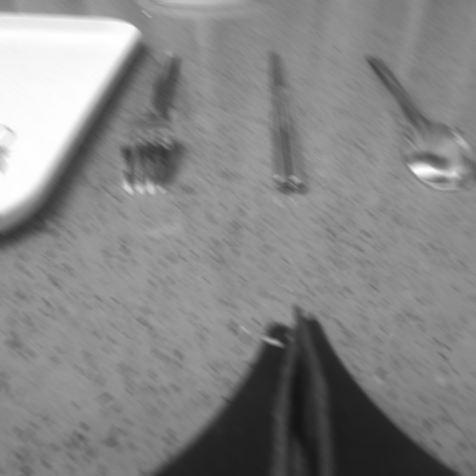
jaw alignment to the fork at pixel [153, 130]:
left: 3 inches and up: 1 inch
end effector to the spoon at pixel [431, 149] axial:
7 inches
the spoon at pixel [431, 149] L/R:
right
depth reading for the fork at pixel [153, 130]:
10 inches
